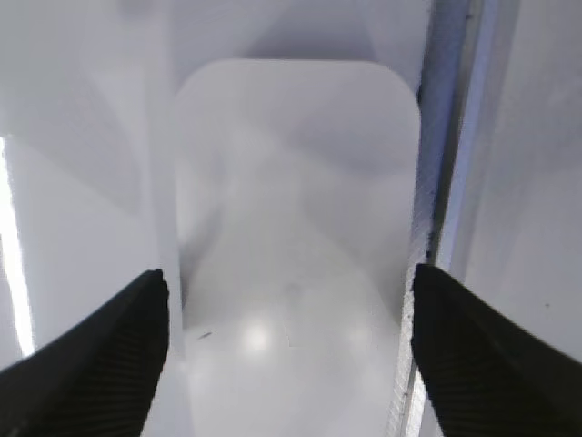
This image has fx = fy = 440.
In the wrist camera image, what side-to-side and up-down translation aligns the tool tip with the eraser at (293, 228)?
0.1 centimeters right and 1.5 centimeters up

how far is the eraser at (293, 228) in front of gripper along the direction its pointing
~1.1 centimeters

